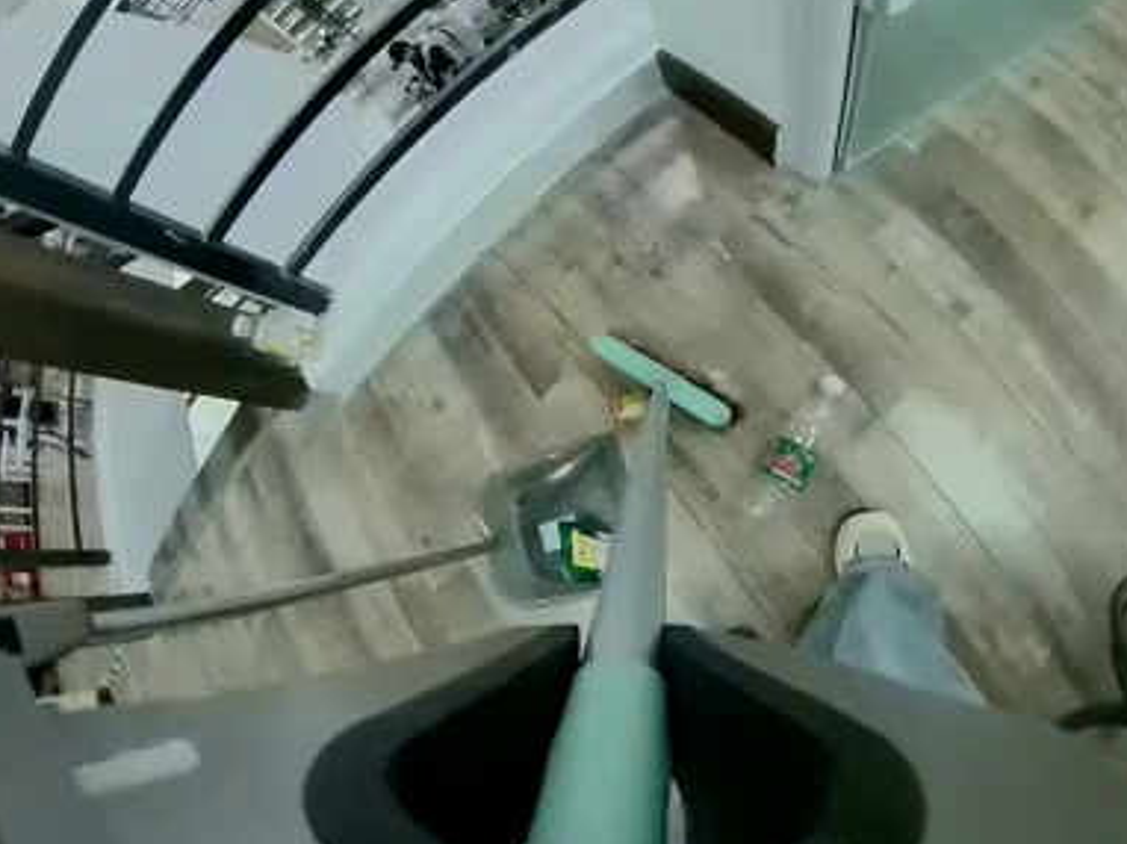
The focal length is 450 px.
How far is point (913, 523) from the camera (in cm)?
61.7
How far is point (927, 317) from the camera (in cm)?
64.9
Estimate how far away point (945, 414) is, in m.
0.62
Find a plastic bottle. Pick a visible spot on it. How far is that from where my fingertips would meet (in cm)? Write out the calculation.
Where the fingertips would meet: at (600, 629), depth ≈ 10.7 cm
Plastic bottle: at (798, 450), depth ≈ 62.1 cm
Ahead = object depth − fingertip depth = 62.1 − 10.7 = 51.4 cm
Right of the fingertips ≈ 25.3 cm
Down from the fingertips ≈ -0.8 cm
Total distance = √(ahead² + right² + down²) = √(51.4² + 25.3² + (-0.8)²) = 57.3 cm
